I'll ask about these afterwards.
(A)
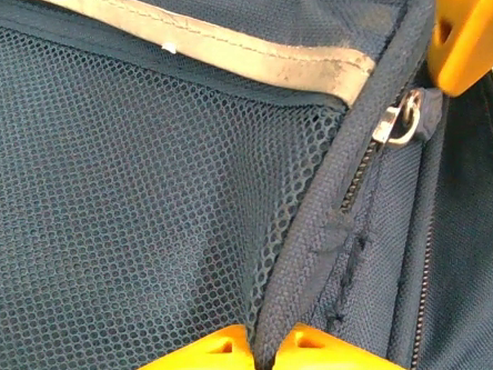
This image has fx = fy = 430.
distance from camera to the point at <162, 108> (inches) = 4.5
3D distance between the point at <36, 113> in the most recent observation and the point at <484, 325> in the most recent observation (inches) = 6.0
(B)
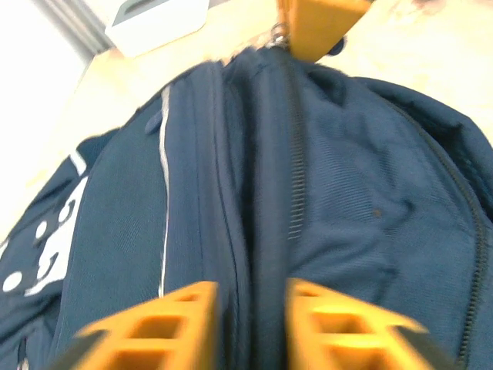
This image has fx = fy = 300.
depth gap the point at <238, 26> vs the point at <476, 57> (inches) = 8.1
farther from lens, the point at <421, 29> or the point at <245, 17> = point at <245, 17>
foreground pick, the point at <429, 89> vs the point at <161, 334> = point at <161, 334>
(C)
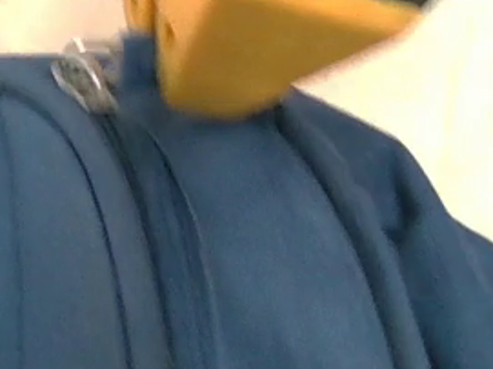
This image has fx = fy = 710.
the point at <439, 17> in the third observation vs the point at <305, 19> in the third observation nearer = point at <305, 19> in the third observation
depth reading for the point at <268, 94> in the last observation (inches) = 4.8
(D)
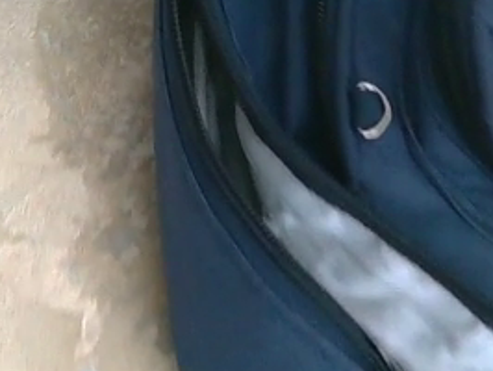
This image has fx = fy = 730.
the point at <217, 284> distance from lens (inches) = 7.0
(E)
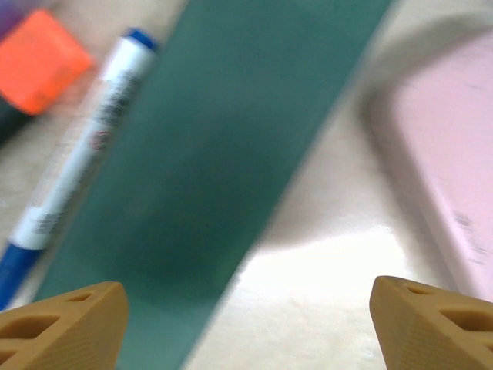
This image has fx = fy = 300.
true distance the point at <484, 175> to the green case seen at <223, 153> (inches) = 4.3
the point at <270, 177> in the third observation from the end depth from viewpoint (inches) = 5.0
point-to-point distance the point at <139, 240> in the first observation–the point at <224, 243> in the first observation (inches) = 0.9
